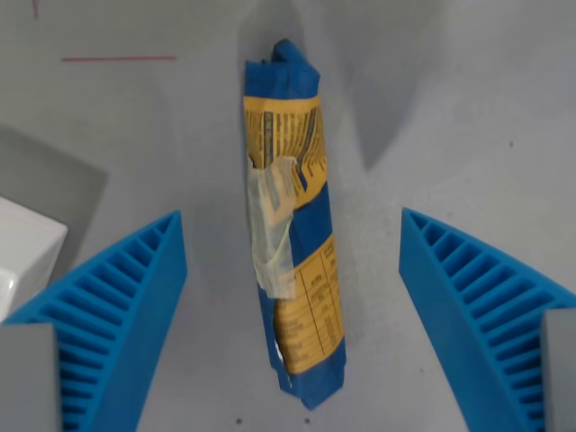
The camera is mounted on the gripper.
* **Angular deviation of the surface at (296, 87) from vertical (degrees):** 79
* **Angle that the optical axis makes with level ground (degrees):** 68
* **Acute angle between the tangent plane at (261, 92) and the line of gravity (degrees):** 36
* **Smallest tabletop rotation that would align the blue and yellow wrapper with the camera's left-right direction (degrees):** 83
